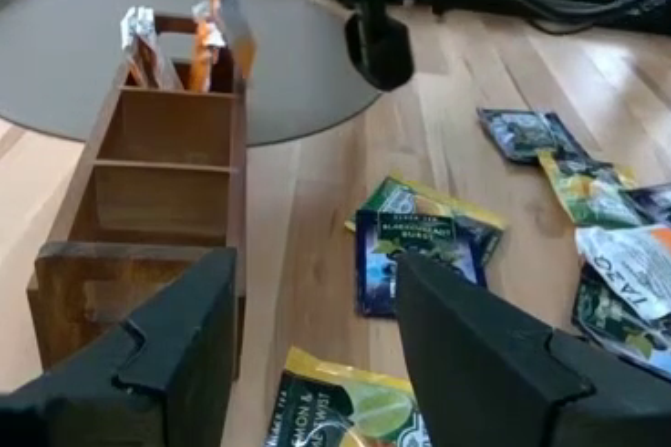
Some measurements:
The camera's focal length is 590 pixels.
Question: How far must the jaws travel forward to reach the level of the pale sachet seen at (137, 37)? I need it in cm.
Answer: 26.9

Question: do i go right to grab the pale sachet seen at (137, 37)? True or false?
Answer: False

